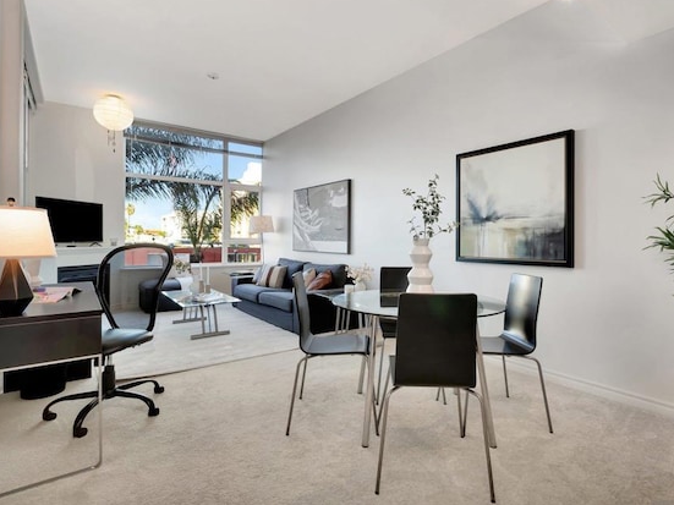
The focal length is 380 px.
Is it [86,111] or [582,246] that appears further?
[86,111]

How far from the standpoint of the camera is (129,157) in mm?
6453

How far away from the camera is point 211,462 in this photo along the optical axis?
76.2 inches

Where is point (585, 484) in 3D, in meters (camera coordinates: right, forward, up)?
(1.13, 1.70, -1.05)

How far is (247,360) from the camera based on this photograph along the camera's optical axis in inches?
142

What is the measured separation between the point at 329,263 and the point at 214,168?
324 cm

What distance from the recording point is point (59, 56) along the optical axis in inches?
163

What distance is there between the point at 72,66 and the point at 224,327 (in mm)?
3399

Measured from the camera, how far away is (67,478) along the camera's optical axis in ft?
5.99

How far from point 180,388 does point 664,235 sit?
133 inches

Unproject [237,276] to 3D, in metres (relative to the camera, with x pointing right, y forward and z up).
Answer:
(-1.61, 6.31, -0.40)

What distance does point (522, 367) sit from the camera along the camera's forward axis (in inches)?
125

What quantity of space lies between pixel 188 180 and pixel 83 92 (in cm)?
207

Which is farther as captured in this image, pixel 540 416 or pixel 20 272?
pixel 540 416

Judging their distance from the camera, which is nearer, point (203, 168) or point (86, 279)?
point (86, 279)

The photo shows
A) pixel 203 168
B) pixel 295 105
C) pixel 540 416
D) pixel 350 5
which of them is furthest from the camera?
pixel 203 168

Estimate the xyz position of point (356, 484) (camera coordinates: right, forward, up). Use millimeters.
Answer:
(91, 1743, -1059)

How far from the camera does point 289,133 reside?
262 inches

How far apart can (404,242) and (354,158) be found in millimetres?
1500

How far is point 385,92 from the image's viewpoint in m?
4.54

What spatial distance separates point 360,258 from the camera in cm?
493

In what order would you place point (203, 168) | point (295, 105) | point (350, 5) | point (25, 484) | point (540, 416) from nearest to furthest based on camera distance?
point (25, 484) → point (540, 416) → point (350, 5) → point (295, 105) → point (203, 168)

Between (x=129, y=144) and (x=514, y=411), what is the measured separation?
6.68 metres
